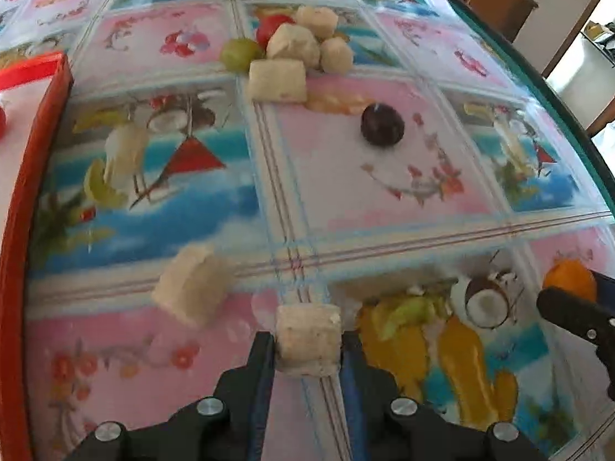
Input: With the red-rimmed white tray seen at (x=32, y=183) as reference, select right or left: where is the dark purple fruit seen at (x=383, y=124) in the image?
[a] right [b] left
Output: [a] right
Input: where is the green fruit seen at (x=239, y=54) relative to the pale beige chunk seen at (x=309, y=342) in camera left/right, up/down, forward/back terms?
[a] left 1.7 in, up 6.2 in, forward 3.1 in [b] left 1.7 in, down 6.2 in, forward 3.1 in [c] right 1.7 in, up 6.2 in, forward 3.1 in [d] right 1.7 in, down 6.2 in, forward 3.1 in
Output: [a] left 1.7 in, up 6.2 in, forward 3.1 in
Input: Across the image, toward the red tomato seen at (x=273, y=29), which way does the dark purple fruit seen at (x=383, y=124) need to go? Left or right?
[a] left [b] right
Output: [a] left
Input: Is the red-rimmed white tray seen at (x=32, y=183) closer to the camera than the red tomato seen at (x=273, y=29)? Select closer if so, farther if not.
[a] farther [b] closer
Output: [b] closer
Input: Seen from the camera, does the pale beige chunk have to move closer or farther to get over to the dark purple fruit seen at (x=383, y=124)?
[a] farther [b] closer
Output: [a] farther
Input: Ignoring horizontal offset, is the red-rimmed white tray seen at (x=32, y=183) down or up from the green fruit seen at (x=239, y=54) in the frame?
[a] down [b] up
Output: [a] down
